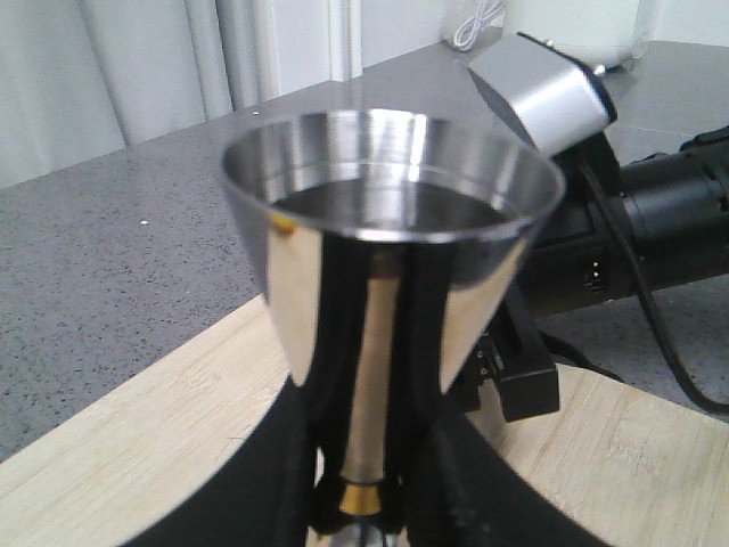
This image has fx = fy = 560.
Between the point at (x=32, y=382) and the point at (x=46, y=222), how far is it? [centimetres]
20.0 cm
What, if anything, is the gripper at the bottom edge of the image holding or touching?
A shiny, tapered metal cup
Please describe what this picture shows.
The picture shows a shiny, tapered metal cup close to the camera, with a wooden board and a black and silver mechanical device behind it on a dark speckled surface.
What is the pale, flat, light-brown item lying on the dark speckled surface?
It is a wooden board.
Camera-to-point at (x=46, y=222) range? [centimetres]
45.5 cm
